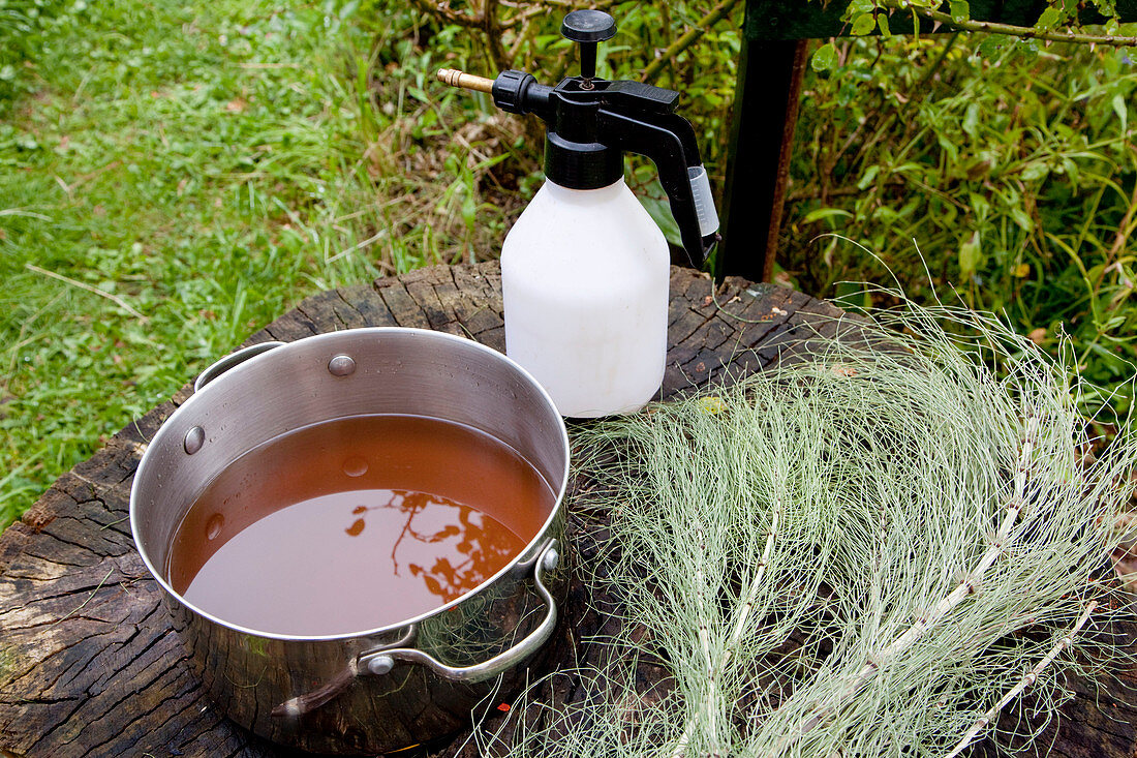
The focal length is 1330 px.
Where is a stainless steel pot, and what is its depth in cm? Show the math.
Location: (394, 656)
Endpoints: (336, 335), (383, 751)
Apparent size = √((383 - 336)² + (751 - 335)²) = 419 px
Physical size ≈ 25.8 cm
Depth = focal length × physical size / apparent size = 1330 × 25.8 / 419 = 81.9 cm
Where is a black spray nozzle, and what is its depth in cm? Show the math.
Location: (610, 131)
Endpoints: (439, 71), (716, 215)
Apparent size = √((716 - 439)² + (215 - 71)²) = 312 px
Physical size ≈ 21.2 cm
Depth = focal length × physical size / apparent size = 1330 × 21.2 / 312 = 90.4 cm
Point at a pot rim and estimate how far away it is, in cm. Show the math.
Location: (399, 624)
Endpoints: (133, 539), (566, 436)
Apparent size = √((566 - 133)² + (539 - 436)²) = 445 px
Physical size ≈ 26.0 cm
Depth = focal length × physical size / apparent size = 1330 × 26.0 / 445 = 77.7 cm
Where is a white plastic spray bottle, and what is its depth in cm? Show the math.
Location: (595, 233)
Endpoints: (595, 10), (595, 414)
Apparent size = 414 - 10 = 404 px
Physical size ≈ 28.4 cm
Depth = focal length × physical size / apparent size = 1330 × 28.4 / 404 = 93.5 cm
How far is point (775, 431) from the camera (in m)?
0.968
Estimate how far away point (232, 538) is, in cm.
91.2
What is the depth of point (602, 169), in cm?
91.2
